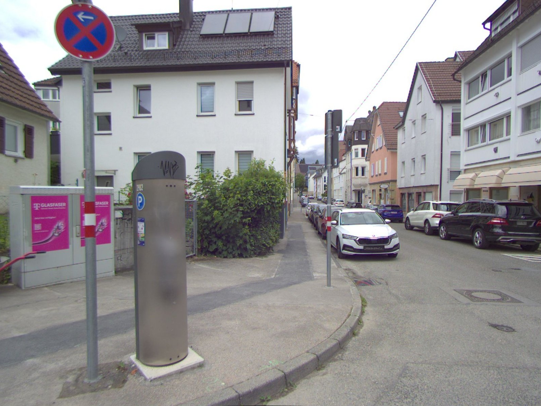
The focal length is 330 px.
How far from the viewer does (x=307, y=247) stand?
11.5m

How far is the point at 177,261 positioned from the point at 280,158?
27.3 ft

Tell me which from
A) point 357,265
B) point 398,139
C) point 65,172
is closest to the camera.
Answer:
point 357,265

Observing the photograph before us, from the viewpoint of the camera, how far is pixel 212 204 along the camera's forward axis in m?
9.42

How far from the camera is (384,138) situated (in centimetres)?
3832

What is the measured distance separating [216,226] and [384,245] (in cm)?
489

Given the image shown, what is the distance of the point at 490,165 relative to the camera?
18103mm

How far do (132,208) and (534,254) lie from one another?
12240 mm

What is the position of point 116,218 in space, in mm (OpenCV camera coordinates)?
(-2875, 271, 6183)

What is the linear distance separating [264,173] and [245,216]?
2456 mm

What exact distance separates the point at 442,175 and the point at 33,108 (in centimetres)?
2581

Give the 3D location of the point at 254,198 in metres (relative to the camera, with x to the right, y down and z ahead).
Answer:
(-0.46, -0.11, 9.58)

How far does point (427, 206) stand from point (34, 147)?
17818mm

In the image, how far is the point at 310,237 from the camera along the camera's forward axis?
1464 centimetres

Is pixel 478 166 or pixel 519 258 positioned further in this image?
pixel 478 166

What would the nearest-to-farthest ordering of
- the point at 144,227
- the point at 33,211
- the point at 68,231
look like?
the point at 144,227
the point at 33,211
the point at 68,231

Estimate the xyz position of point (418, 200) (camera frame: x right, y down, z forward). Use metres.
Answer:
(13.27, -0.24, 30.13)

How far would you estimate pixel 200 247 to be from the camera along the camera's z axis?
9.53 meters

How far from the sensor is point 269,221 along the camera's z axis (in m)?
11.3

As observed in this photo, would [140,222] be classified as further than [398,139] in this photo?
No

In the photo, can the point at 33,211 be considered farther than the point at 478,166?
No

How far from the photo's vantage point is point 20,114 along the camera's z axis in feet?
37.7

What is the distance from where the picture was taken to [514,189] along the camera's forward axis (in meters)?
16.2
